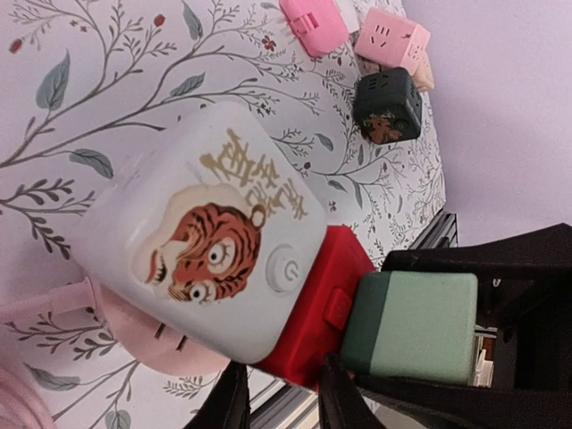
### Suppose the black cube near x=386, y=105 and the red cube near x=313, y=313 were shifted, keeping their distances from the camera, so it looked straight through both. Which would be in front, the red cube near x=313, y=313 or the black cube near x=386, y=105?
The red cube

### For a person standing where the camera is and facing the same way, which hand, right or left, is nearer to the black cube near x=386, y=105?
Right

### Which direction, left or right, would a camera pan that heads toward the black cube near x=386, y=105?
Right

